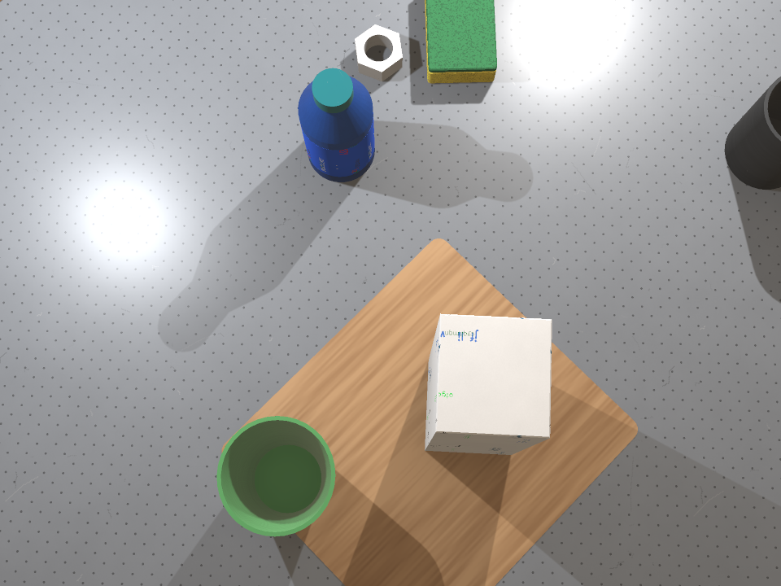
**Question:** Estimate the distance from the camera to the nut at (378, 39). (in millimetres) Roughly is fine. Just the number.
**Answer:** 883

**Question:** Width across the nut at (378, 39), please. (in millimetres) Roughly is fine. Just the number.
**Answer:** 38

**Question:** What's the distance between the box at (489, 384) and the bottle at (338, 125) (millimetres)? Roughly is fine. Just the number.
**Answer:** 250

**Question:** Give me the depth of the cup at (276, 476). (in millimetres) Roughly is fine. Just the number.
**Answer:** 813

